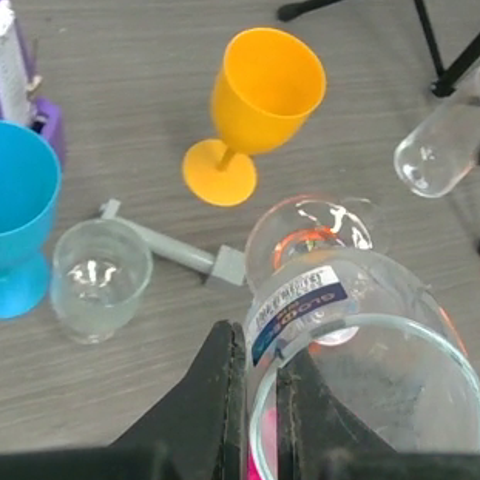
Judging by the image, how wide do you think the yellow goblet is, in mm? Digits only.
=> 71
